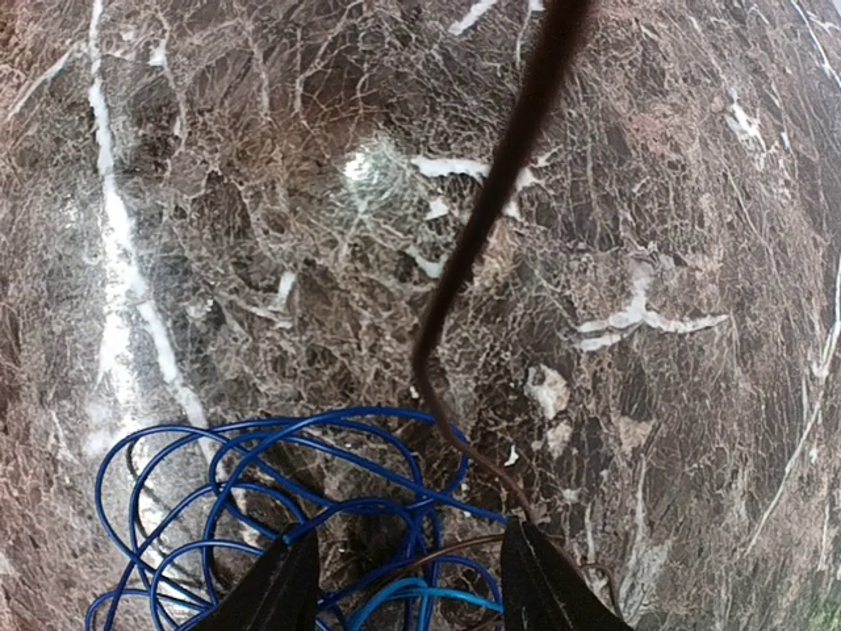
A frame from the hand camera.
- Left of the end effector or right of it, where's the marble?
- left
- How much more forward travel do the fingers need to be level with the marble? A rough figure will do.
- 6 centimeters
